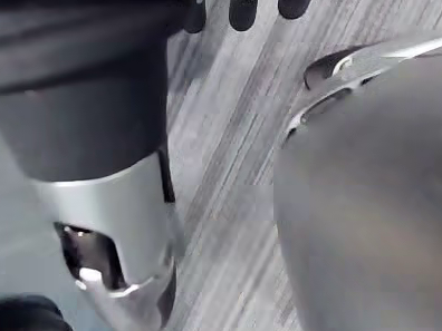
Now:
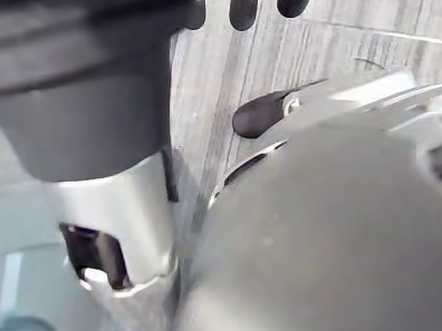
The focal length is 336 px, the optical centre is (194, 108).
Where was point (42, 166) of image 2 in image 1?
on the gripper
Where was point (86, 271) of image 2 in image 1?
on the gripper
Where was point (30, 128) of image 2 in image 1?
on the gripper
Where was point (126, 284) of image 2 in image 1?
on the gripper
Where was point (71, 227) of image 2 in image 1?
on the gripper
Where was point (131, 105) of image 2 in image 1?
on the gripper
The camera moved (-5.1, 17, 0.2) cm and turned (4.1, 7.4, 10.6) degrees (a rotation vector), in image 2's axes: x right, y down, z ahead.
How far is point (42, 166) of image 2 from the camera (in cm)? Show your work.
In image 1: it moves with the camera, so can't triangulate
Depth by eye ≈ 6.5 cm
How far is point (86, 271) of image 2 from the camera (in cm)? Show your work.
In image 1: it moves with the camera, so can't triangulate
Depth by eye ≈ 7.5 cm
